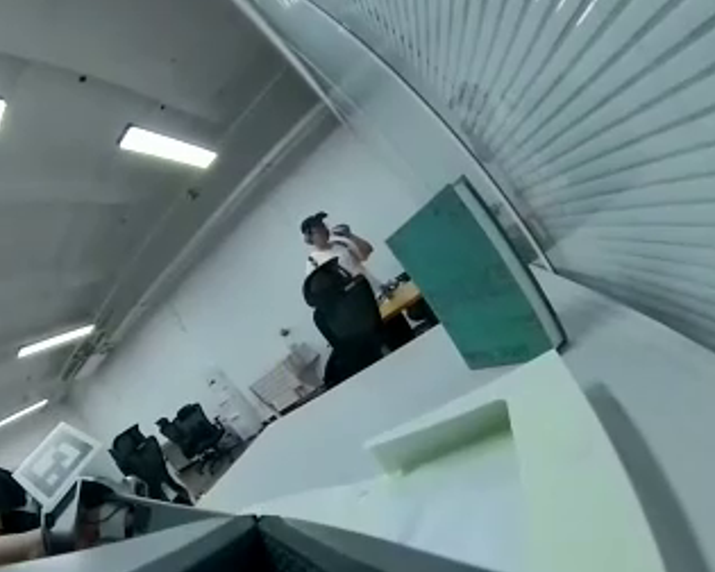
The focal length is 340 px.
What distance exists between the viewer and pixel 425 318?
10.368 feet

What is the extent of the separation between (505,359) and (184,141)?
3303 millimetres

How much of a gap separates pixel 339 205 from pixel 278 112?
142.6 centimetres

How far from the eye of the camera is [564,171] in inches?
18.97

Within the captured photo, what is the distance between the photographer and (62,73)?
2.081 metres

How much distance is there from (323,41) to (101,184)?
12.175ft

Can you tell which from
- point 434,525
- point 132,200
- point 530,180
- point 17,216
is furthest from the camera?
point 132,200

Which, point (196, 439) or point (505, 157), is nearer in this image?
point (505, 157)

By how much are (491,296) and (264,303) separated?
467.0 cm

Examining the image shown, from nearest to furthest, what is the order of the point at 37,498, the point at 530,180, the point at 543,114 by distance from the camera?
1. the point at 37,498
2. the point at 543,114
3. the point at 530,180

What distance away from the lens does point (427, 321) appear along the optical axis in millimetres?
3156

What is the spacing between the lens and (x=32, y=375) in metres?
4.527

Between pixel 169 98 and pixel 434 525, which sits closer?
pixel 434 525

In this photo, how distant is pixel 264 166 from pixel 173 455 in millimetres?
4497

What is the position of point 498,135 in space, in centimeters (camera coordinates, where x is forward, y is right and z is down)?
(59.9, 24.8, -26.2)

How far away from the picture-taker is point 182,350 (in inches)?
199.84

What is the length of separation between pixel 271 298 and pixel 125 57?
3.421m

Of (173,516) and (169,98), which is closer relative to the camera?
(173,516)

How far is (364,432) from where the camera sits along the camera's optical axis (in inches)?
23.76

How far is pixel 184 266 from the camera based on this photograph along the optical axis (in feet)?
16.127

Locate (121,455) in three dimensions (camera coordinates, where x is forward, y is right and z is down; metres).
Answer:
(1.971, -1.753, 1.251)

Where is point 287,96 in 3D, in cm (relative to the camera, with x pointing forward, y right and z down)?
(416.7, -77.9, -241.9)

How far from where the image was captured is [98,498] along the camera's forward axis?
17.2 centimetres
